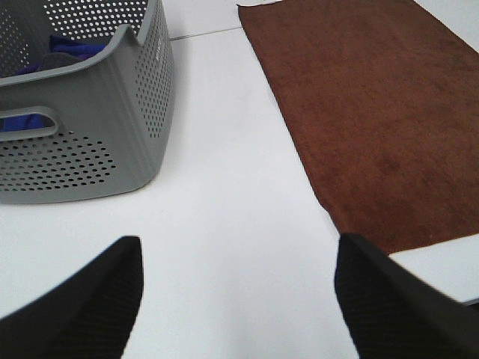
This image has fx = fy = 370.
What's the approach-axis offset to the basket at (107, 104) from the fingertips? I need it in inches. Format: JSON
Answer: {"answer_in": 10.0}
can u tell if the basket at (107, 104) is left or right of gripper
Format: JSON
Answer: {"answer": "left"}
